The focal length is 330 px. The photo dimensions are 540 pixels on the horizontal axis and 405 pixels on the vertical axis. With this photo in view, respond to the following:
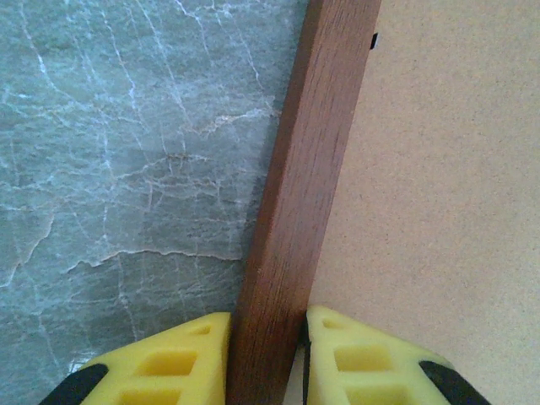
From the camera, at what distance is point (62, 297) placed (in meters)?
0.086

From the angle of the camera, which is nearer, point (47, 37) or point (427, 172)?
point (47, 37)

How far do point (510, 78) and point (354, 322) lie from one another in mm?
95

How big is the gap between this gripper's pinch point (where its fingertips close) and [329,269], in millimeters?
24

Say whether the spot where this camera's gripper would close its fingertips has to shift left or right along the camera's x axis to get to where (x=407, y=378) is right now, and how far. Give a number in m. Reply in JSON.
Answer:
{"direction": "right", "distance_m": 0.024}

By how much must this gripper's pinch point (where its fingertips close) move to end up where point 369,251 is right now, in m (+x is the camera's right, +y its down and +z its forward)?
(0.031, -0.020, 0.008)

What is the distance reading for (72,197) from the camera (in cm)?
8.5

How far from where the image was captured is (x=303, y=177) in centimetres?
8.2

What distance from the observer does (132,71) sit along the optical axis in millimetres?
85

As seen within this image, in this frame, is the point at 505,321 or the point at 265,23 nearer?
the point at 265,23

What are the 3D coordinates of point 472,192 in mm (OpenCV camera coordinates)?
(68, -3, 108)

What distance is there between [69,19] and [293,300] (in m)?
0.090

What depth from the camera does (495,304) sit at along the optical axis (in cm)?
11.4

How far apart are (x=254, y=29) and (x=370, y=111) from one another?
0.135ft

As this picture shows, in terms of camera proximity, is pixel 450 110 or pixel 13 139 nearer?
pixel 13 139

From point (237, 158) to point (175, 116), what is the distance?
0.065ft

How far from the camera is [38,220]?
83 millimetres

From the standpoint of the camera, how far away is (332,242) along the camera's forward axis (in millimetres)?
99

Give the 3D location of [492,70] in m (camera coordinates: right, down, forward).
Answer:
(0.073, -0.043, 0.106)

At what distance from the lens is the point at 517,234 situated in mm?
113

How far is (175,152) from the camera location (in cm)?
8.9

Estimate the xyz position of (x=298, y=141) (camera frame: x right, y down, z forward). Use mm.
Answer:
(8, -15, 80)

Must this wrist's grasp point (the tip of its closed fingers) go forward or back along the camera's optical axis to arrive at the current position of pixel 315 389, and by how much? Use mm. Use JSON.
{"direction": "back", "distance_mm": 33}

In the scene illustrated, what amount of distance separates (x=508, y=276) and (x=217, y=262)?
3.95 inches

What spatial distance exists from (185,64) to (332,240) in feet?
0.210
